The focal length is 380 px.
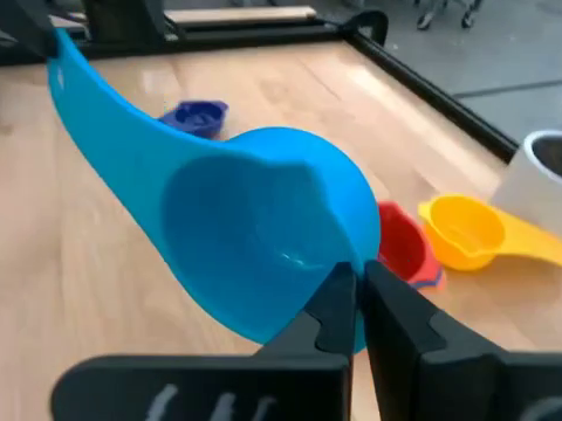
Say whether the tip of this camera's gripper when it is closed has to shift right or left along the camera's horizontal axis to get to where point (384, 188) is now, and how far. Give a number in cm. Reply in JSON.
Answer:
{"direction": "right", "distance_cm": 7.9}

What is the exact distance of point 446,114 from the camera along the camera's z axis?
18.10 inches

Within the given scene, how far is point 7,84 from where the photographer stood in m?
0.441

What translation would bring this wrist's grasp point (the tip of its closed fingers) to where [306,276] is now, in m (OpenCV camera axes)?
(-0.011, 0.004, 0.028)

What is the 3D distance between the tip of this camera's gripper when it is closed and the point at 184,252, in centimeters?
5.8

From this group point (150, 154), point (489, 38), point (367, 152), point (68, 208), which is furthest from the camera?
point (489, 38)

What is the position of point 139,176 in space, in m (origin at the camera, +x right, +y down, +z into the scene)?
(-0.043, -0.010, 0.119)

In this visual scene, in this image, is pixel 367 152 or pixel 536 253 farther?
pixel 367 152

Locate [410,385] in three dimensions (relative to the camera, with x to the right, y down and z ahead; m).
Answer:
(0.021, 0.028, 0.059)

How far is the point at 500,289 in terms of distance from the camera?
0.899ft

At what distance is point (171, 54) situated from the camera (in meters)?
0.530

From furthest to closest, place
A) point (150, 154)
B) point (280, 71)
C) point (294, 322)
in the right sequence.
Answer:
point (280, 71), point (150, 154), point (294, 322)

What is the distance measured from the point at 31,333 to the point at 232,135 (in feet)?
0.805

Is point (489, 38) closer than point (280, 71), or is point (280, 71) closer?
point (280, 71)

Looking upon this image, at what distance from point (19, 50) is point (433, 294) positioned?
0.525 m

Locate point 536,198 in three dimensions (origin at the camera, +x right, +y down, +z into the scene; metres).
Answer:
(0.207, -0.010, 0.287)

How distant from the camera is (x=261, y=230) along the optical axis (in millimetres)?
140

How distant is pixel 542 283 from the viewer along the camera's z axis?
28.0 cm

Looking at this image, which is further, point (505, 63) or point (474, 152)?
point (505, 63)

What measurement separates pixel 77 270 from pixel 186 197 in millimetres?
187

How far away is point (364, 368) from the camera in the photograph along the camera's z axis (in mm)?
228

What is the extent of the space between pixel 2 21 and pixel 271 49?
479 millimetres

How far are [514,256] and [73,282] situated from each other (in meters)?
0.335

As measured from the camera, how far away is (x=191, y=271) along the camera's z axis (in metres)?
0.133

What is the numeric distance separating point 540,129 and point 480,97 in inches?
15.98

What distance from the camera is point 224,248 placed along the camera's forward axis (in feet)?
0.452

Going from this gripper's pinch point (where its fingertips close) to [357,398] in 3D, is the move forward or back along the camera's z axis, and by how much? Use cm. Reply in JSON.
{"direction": "forward", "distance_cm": 10.7}
